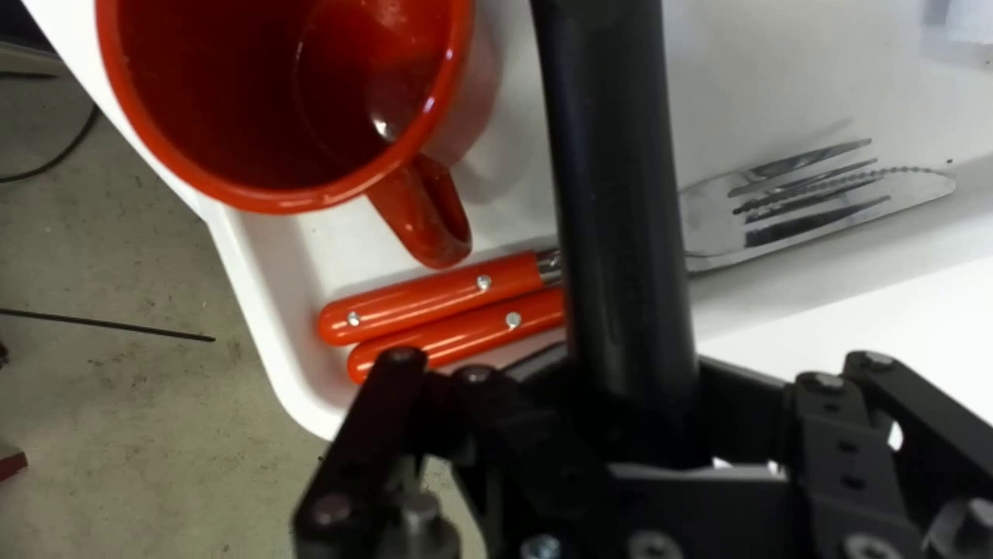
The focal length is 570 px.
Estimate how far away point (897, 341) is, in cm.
19.9
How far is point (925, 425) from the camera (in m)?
0.106
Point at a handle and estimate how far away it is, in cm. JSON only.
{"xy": [405, 305], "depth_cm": 20.9}
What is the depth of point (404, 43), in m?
0.204
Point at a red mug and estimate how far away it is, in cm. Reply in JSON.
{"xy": [305, 103], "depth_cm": 21.2}
